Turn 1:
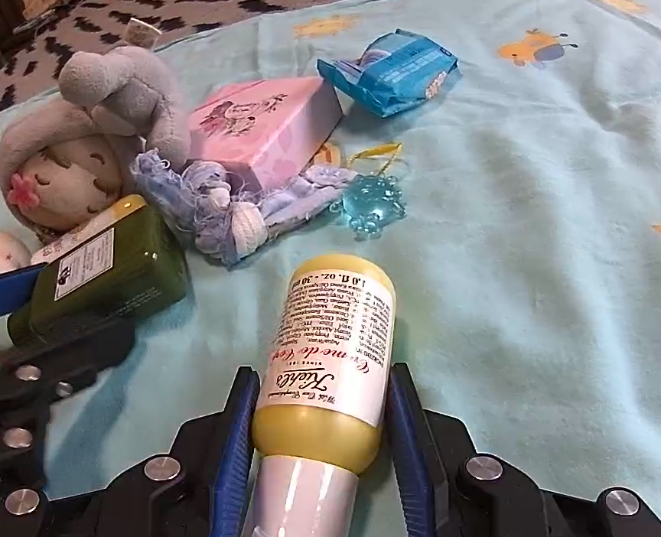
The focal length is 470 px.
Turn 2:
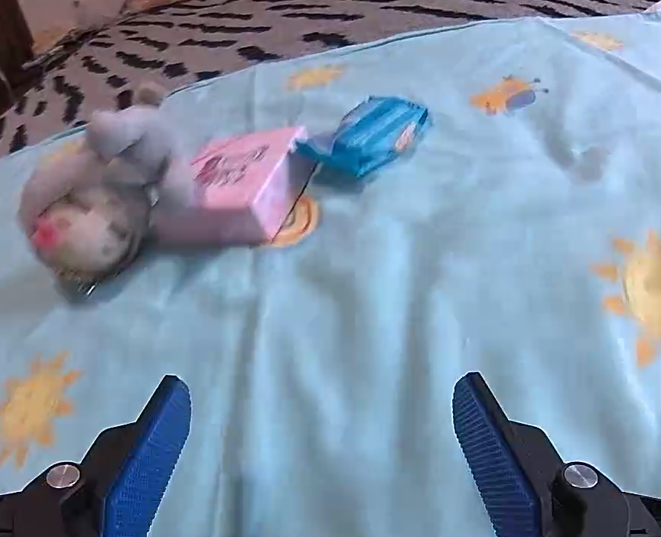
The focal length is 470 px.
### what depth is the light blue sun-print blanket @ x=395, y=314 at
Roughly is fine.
Around 18 cm.

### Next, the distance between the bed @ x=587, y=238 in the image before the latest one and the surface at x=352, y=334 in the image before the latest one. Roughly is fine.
roughly 9 cm

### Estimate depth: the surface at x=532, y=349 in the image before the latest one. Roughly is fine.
About 12 cm from the camera.

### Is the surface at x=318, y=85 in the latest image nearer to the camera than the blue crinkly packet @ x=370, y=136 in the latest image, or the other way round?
The nearer one is the blue crinkly packet @ x=370, y=136 in the latest image.

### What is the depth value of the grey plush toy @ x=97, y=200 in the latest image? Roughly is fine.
Somewhere near 22 cm.

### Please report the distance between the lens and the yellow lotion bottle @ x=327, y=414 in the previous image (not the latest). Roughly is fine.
10 cm or so.

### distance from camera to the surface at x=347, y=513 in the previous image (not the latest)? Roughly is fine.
I'd estimate 9 cm.

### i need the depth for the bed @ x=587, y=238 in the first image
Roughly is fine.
I'd say 14 cm.

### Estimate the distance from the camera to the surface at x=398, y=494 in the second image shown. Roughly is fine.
Its depth is about 12 cm.

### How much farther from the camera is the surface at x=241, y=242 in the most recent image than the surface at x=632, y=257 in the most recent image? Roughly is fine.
8 cm, approximately.

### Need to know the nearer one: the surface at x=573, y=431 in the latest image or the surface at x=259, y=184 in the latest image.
The nearer one is the surface at x=573, y=431 in the latest image.

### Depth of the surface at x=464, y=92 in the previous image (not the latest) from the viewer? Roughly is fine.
Maybe 23 cm.

